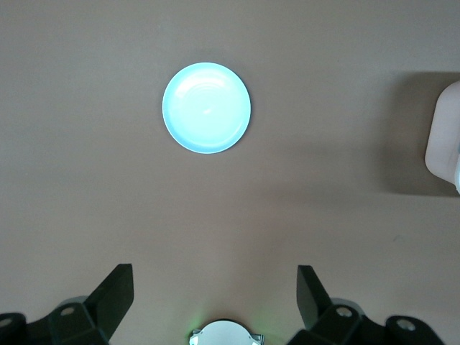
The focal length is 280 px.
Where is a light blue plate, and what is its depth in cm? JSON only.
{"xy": [206, 102], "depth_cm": 58.6}
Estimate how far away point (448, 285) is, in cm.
66.2
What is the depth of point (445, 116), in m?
0.516
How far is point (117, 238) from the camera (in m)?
0.687
